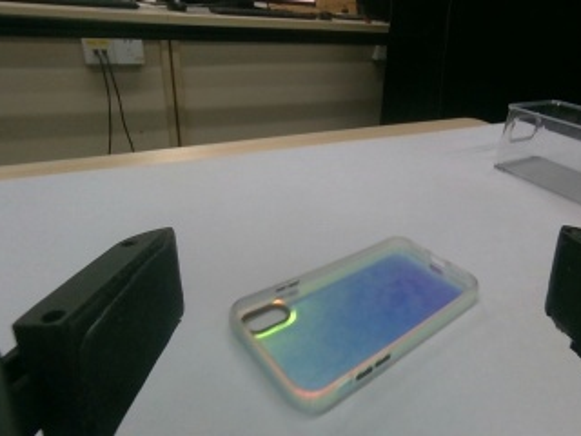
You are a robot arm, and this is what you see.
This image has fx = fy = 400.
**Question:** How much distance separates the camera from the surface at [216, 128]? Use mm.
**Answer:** About 1591 millimeters.

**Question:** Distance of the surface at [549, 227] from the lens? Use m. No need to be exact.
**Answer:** Close to 0.33 meters.

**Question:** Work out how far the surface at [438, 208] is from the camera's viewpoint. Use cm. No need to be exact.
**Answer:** The depth is 35 centimeters.

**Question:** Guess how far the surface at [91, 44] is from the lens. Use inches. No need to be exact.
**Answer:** 49 inches or so.

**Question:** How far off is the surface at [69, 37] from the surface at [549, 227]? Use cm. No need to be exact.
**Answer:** Roughly 133 centimeters in a straight line.

